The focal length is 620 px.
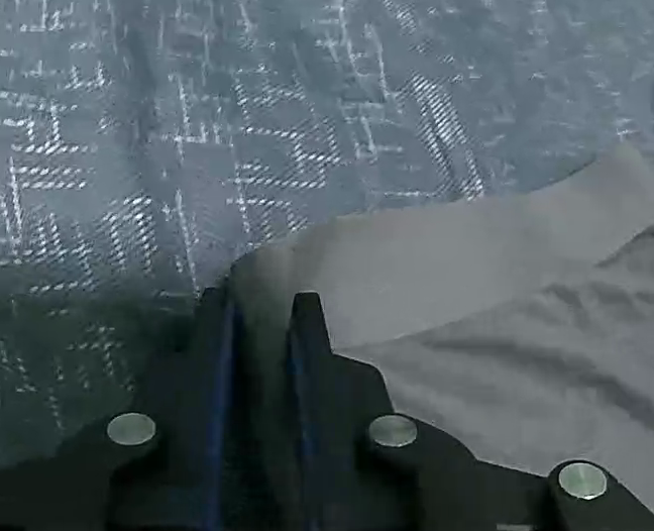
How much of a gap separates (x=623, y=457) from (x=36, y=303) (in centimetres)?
17.2

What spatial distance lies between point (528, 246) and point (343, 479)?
11.7 cm

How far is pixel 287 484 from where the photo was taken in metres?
0.12

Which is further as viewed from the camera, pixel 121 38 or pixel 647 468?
pixel 647 468

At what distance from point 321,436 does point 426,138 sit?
115mm

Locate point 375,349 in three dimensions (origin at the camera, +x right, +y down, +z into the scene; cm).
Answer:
(1.1, 1.9, 14.1)

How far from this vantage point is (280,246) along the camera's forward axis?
0.436ft

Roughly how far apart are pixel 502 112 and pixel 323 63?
0.228ft

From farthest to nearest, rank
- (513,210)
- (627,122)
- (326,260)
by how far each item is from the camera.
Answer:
(627,122) > (513,210) > (326,260)

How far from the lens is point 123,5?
0.14 metres

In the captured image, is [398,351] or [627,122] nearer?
[398,351]

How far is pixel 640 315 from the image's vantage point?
19.8cm

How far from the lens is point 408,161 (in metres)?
0.17

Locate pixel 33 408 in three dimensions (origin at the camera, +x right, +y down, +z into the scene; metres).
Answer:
(-0.052, 0.028, 0.103)

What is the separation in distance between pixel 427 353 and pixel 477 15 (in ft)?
0.44

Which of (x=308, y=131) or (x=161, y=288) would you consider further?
(x=308, y=131)

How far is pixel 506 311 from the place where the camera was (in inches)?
6.44

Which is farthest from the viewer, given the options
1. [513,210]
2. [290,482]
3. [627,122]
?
[627,122]

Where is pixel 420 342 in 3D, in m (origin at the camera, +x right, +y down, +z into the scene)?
(0.022, 0.019, 0.147)

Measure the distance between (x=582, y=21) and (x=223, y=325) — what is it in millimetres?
240

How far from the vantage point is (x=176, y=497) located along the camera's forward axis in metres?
0.07

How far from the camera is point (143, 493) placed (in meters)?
0.07

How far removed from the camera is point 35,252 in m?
0.11
